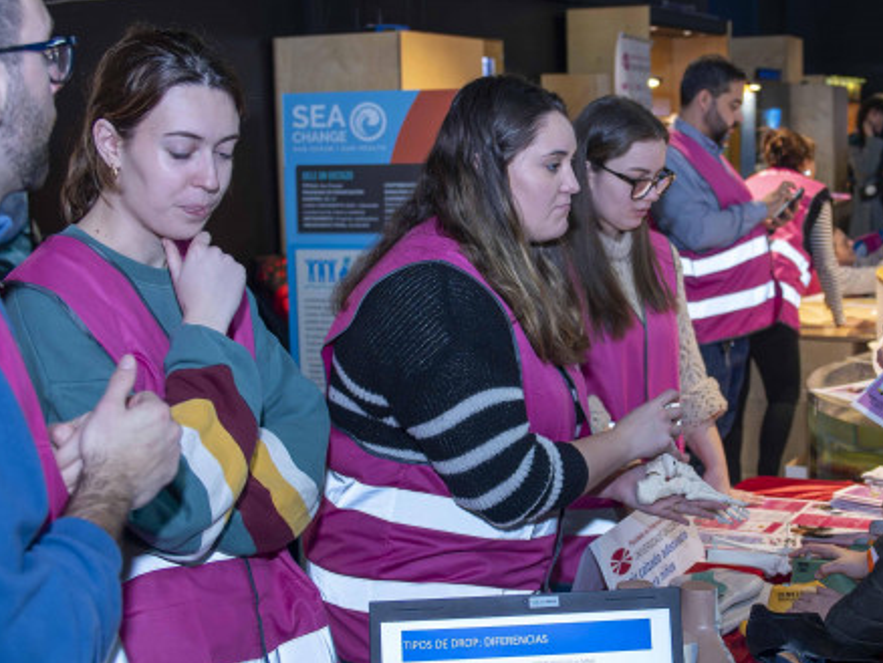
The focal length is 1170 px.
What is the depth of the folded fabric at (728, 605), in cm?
202.3
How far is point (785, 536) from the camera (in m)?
2.41
